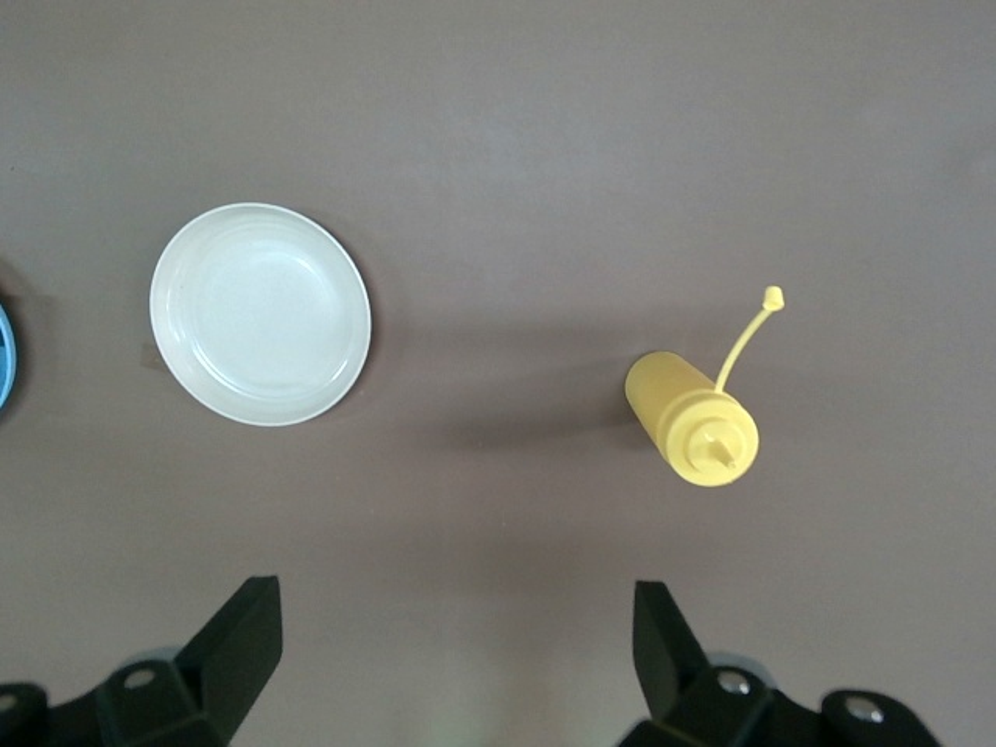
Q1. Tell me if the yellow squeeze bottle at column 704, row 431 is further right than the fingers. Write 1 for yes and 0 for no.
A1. 1

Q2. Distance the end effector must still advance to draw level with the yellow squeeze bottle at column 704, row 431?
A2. Approx. 228 millimetres

